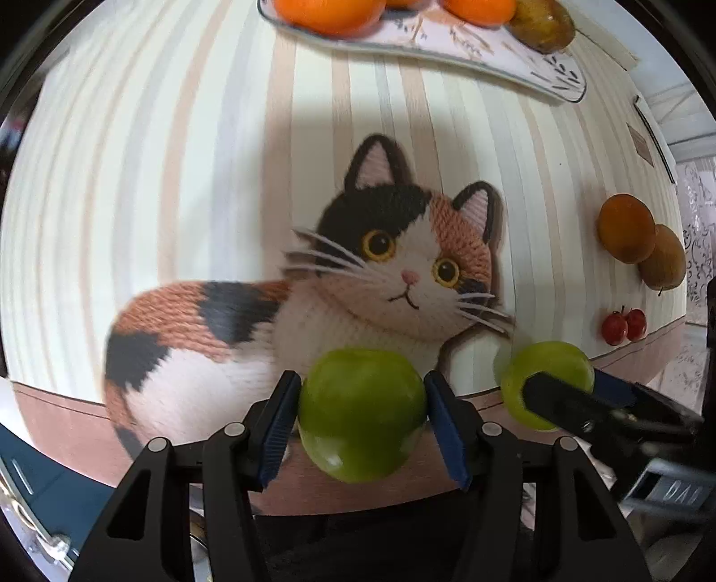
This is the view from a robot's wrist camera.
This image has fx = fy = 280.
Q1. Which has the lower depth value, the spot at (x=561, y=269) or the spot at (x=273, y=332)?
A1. The spot at (x=273, y=332)

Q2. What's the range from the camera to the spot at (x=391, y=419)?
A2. About 93 millimeters

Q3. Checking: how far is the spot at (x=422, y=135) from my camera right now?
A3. About 139 millimeters

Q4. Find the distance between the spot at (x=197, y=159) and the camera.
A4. About 124 millimeters

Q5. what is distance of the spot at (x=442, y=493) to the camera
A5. About 151 millimeters

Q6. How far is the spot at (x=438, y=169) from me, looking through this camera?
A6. About 141 millimeters

